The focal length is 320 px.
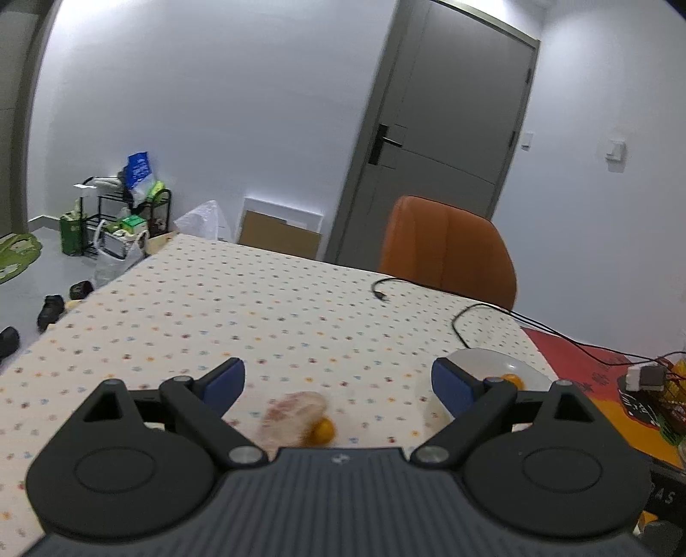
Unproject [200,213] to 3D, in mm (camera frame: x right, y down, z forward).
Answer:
(-715, -375, 1494)

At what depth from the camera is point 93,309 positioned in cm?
29.0

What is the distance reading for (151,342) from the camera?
0.937ft

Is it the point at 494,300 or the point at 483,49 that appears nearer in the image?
the point at 494,300

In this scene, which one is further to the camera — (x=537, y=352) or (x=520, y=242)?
(x=520, y=242)

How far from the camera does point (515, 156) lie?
4.954ft

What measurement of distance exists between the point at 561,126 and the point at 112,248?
91.54 inches

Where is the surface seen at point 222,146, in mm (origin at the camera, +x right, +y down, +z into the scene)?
(-646, -770, 1551)

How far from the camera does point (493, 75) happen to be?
4.459 ft

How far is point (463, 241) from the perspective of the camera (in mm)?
792

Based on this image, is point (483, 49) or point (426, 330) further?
point (483, 49)

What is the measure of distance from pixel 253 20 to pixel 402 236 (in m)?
1.580

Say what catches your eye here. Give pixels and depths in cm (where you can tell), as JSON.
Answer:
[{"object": "small yellow-orange round fruit", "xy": [323, 431], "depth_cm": 23.3}, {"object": "blurred pale pinkish fruit", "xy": [292, 416], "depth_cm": 23.5}, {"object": "white ceramic plate", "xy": [510, 369], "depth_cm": 36.5}, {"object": "black cable", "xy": [454, 324]}, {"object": "dotted cream tablecloth", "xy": [240, 309], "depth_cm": 38.9}]

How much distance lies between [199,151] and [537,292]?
1860 mm

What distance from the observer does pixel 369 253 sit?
1813 millimetres

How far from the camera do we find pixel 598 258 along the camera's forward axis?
2.823ft

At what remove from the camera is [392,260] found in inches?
25.52

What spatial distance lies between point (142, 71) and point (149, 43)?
19.3 cm
